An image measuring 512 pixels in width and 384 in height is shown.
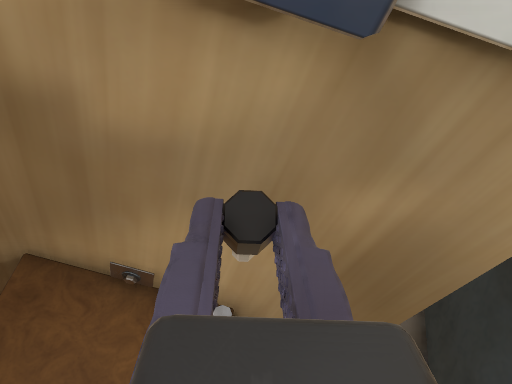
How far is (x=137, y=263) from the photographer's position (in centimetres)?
36.0

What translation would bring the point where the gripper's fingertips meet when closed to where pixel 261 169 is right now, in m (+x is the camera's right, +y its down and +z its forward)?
(0.006, -0.023, 0.068)

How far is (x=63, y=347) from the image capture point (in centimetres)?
34.5

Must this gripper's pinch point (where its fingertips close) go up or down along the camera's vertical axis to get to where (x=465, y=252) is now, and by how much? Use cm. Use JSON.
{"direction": "down", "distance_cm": 2.8}

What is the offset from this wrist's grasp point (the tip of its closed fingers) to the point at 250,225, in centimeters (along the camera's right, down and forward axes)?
(0.1, 0.1, -1.6)

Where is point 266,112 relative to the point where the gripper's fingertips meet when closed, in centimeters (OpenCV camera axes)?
(0.8, -4.9, 3.4)

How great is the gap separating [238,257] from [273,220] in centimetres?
5.4

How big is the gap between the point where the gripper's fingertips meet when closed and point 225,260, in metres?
0.167

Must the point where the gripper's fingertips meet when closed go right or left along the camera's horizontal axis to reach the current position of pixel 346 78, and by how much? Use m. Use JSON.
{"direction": "right", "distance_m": 0.042}

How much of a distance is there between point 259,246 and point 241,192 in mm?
21

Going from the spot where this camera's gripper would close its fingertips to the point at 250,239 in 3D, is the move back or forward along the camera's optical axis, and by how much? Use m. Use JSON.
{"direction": "back", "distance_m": 0.018}

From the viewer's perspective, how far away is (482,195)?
22.2 centimetres

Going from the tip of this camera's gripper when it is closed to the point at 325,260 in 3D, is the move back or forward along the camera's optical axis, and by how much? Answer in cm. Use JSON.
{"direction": "back", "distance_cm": 4.4}

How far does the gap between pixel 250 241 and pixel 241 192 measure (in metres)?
0.019

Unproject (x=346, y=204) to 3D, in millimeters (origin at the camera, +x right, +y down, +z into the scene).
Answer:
(54, 7, 248)

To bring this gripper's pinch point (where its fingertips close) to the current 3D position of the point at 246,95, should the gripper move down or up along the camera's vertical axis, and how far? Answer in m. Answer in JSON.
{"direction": "up", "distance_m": 0.056}

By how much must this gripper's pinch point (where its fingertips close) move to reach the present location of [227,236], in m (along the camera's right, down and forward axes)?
(-0.008, 0.006, -0.011)

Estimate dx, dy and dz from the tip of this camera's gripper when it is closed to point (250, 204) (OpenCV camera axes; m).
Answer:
(0.001, -0.006, -0.014)

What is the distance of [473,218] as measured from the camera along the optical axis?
0.782 feet

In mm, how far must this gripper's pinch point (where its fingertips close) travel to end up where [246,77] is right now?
65
